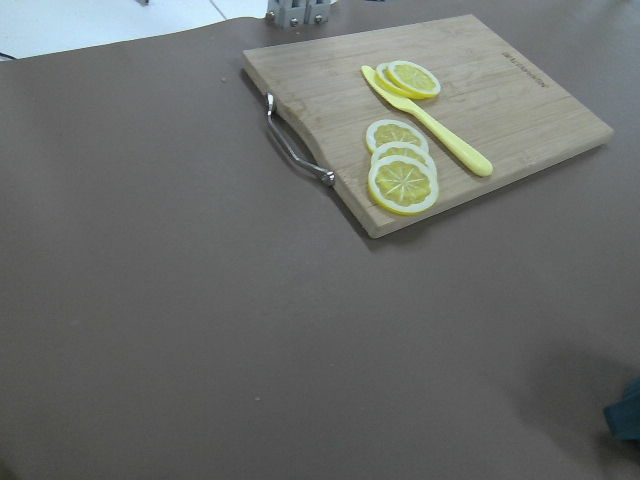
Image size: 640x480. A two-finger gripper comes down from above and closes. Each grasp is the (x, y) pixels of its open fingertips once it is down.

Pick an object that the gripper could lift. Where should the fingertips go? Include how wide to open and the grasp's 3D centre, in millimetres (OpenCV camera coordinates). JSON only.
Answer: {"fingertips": [[355, 169], [446, 189]], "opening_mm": 79, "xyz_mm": [67, -52, 383]}

